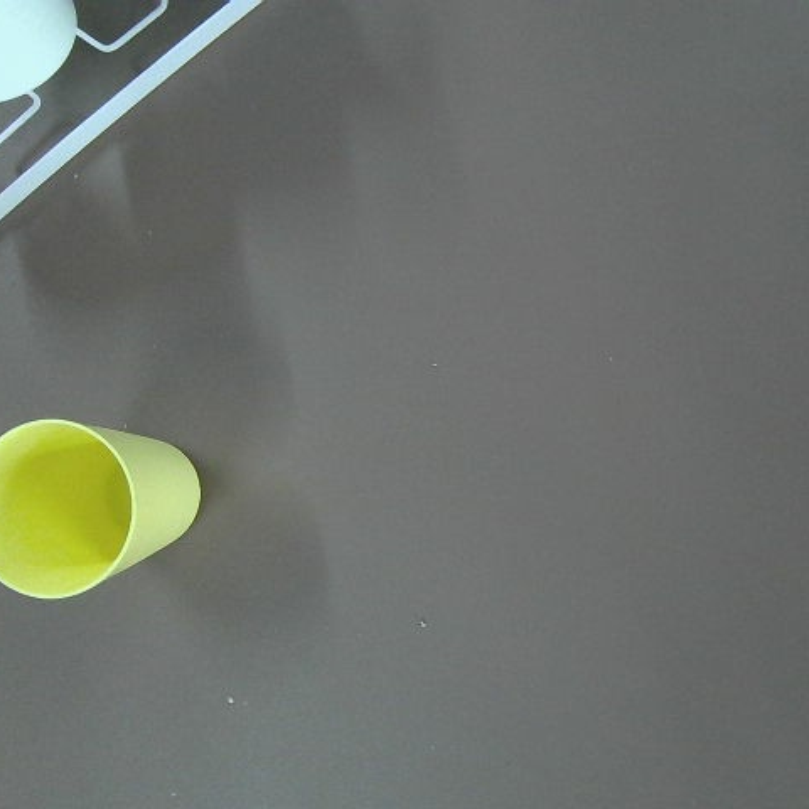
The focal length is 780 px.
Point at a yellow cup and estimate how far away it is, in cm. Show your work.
Position in the image: (63, 508)
Edge pixels: (90, 427), (90, 589)
Span in the image = 589 - 427 = 162 px
True span ≈ 7.6 cm
Distance = focal length × true span / span in the image = 780 × 7.6 / 162 = 36.6 cm
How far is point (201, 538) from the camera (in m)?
0.411
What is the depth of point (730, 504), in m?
0.395
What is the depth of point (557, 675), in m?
0.398
